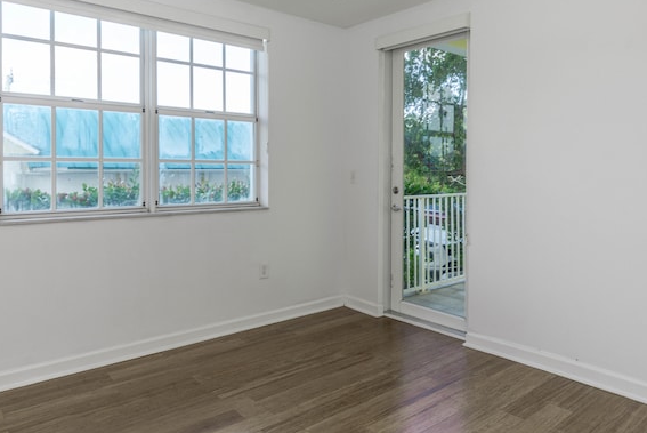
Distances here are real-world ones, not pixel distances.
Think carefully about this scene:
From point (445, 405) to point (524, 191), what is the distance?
1442mm

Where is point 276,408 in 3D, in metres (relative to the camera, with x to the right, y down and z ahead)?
(-0.25, 1.01, 2.57)

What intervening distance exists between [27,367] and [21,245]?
0.72 m

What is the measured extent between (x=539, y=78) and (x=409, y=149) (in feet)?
4.24

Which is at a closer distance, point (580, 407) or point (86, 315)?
point (580, 407)

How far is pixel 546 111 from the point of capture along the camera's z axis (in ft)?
9.88

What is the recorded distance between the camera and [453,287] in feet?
15.3

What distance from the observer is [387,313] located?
4.24m

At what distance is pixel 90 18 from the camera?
305 cm

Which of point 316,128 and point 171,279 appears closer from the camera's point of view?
point 171,279

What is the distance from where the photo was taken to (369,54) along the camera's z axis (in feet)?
13.7

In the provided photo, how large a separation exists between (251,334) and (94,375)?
1131 mm

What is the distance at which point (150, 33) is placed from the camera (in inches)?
130

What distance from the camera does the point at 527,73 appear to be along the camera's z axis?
309cm

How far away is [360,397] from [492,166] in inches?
69.1

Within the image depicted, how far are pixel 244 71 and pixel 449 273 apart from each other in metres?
2.59

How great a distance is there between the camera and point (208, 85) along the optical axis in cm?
362

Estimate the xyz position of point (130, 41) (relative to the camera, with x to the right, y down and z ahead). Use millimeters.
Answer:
(-1289, -1167, 3244)

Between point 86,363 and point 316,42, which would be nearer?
point 86,363

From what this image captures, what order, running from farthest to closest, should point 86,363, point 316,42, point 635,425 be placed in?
point 316,42 → point 86,363 → point 635,425

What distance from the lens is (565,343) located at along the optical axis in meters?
2.98

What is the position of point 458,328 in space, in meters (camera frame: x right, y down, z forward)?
(1.03, 0.85, 3.73)

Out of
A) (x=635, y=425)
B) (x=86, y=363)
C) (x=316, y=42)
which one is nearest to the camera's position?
(x=635, y=425)
